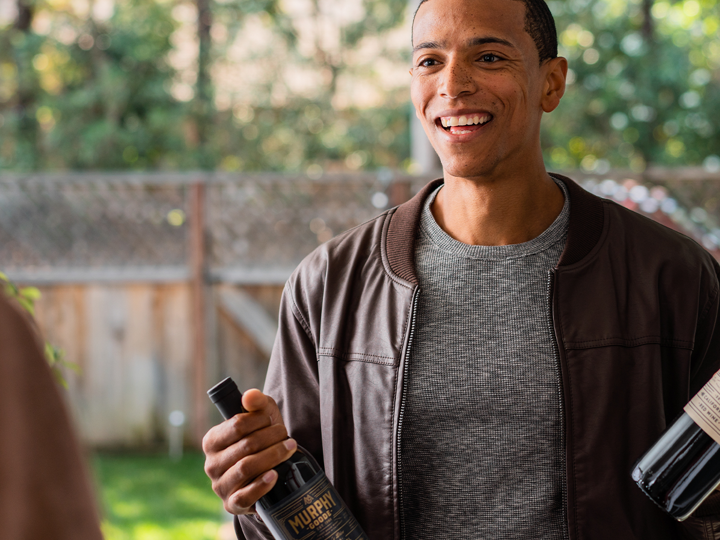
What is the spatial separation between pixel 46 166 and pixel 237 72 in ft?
6.99

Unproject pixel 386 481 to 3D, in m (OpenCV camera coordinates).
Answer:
(0.04, 0.29, 1.22)

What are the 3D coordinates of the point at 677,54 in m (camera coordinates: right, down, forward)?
(2.88, -1.96, 8.12)

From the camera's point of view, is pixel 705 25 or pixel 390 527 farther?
pixel 705 25

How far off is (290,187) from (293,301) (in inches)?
168

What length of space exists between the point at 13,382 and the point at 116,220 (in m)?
5.34

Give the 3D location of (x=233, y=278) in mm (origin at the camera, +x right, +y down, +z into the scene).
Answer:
(-759, 53, 5292)

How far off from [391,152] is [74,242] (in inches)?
176

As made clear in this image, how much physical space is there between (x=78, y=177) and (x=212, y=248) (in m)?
1.04

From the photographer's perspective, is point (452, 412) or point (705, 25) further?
point (705, 25)

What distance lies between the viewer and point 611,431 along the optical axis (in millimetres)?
1185

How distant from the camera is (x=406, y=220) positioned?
54.2 inches

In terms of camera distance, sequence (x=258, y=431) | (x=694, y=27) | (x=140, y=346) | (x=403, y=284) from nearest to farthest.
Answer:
(x=258, y=431) < (x=403, y=284) < (x=140, y=346) < (x=694, y=27)

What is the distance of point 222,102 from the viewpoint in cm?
899

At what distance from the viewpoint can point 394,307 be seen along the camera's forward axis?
4.25ft

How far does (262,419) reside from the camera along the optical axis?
3.62 ft

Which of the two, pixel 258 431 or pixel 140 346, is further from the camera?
pixel 140 346

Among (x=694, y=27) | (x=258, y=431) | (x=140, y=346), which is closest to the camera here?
(x=258, y=431)

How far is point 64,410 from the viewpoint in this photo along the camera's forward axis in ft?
1.39

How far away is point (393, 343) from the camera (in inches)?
49.9

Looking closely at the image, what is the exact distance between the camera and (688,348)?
48.0 inches

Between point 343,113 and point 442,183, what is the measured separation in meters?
7.83

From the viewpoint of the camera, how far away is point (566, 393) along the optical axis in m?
1.20
